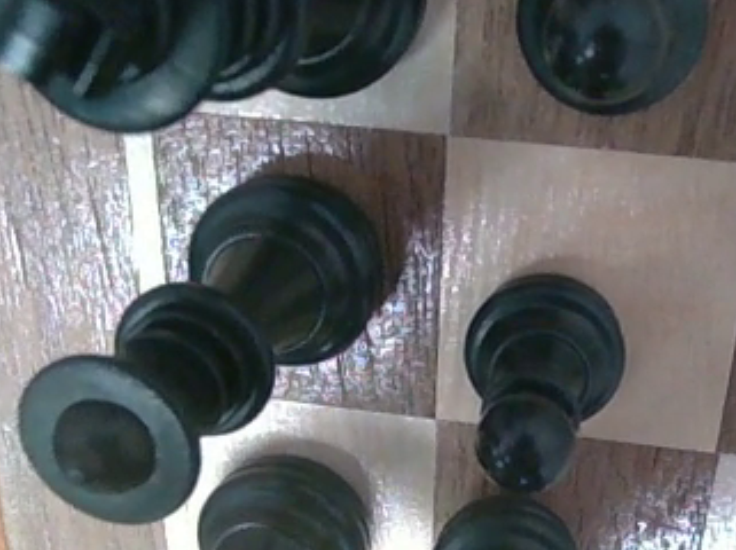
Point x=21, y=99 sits 9.6 centimetres from the camera.
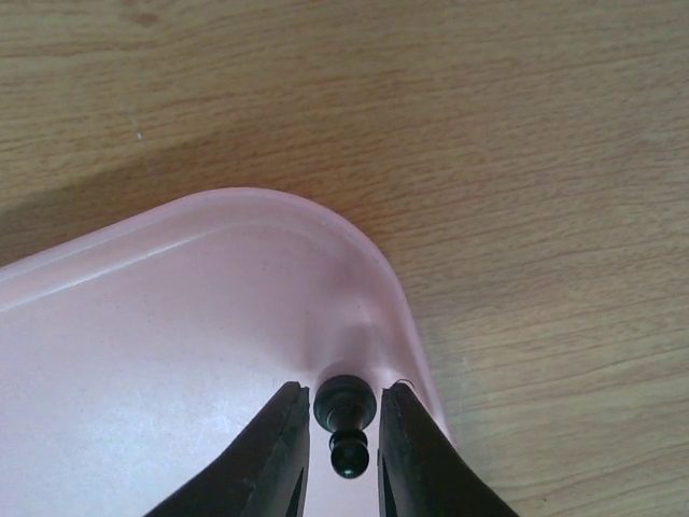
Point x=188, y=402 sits 10.6 centimetres from the camera.
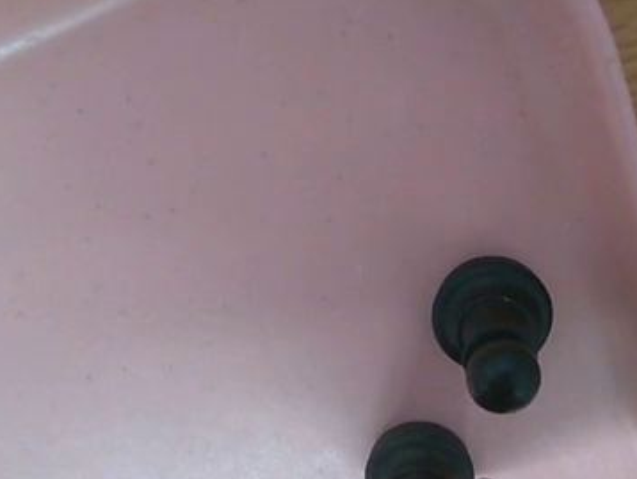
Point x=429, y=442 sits 9.7 centimetres from the camera.
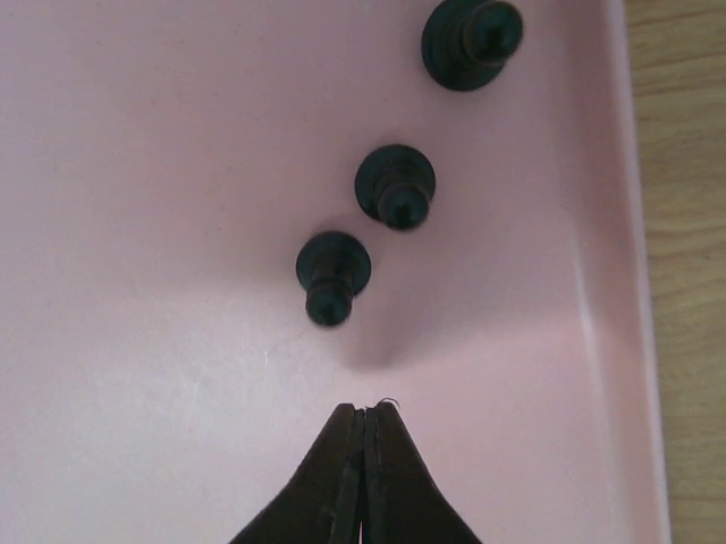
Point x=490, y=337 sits 10.5 centimetres from the camera.
